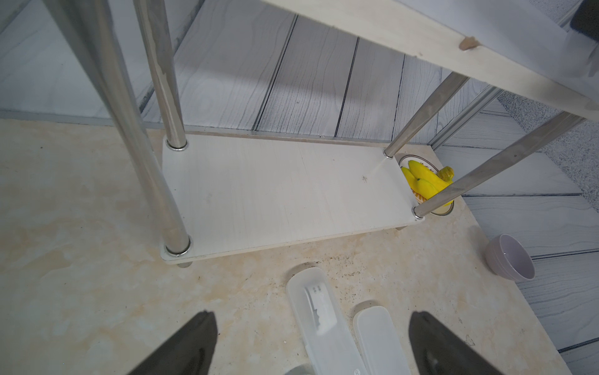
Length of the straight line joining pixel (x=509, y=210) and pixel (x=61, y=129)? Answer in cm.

I get 103.6 cm.

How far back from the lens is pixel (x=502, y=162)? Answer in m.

Pixel (x=502, y=162) sits about 0.315 m away.

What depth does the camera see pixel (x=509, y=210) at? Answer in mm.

I'd say 615 mm.

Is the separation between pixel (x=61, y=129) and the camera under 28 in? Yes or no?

yes

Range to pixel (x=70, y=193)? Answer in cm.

I'd estimate 30.1 cm.

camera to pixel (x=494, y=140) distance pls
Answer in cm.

Roughly 63.5 cm.

